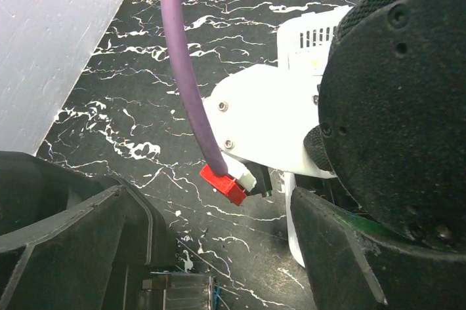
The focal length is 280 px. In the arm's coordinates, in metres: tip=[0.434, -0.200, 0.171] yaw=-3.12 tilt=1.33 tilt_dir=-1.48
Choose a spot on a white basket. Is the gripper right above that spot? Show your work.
White basket: pixel (304, 34)
Where the gripper would land: (252, 241)
Offset right in the picture ≈ 0.082 m
Offset up in the picture ≈ 0.228 m
Picture right, in the arm's axes = (cos(yaw), sin(yaw)) = (cos(-3.12), sin(-3.12)) = (-1.000, -0.022)
Picture up, in the arm's axes = (-sin(yaw), cos(yaw)) = (0.022, -1.000)
Move = offset right × picture right + offset up × picture up = 0.082 × (-1.000, -0.022) + 0.228 × (0.022, -1.000) = (-0.077, -0.230) m
New position = tip + move = (0.434, -0.200) + (-0.077, -0.230) = (0.357, -0.430) m
Length of the move = √((-0.077)² + (-0.230)²) = 0.243 m
Lined up (within 0.02 m)? 0.243 ≥ 0.02, so no
